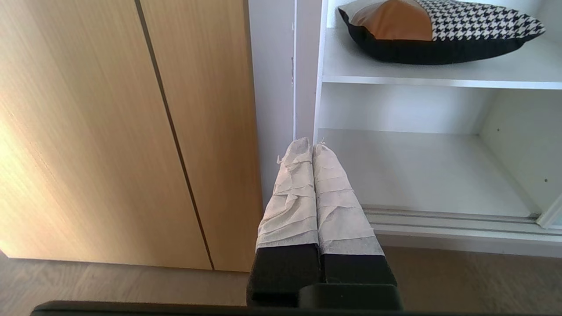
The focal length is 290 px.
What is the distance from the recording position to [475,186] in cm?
106.9

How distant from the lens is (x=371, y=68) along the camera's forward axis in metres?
0.77

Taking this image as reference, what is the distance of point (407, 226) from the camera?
0.95 metres

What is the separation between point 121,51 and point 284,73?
306 mm

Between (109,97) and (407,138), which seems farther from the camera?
(407,138)

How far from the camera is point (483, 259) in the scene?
928 mm

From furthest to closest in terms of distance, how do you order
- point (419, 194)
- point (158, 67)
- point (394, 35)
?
point (419, 194), point (394, 35), point (158, 67)

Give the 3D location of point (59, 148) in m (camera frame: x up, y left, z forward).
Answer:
(0.030, 0.475, 0.614)

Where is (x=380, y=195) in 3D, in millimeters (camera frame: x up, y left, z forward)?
(-123, -363, 1043)

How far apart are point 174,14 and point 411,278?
0.93 m

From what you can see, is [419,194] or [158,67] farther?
[419,194]

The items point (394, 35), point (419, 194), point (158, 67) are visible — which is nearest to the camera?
point (158, 67)

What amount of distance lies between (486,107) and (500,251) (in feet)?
2.07

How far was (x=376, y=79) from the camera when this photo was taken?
0.73 metres

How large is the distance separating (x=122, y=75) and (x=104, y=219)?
43.4 cm

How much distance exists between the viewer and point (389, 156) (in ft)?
3.98

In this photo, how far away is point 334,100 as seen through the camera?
1280 mm

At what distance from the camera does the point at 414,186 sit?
3.540 feet

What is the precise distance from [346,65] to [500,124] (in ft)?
2.72

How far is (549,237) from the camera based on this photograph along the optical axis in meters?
0.91

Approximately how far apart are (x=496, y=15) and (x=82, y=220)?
1.19 meters

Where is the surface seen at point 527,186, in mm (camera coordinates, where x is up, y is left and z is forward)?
(-88, -885, 1017)

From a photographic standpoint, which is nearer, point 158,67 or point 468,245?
point 158,67
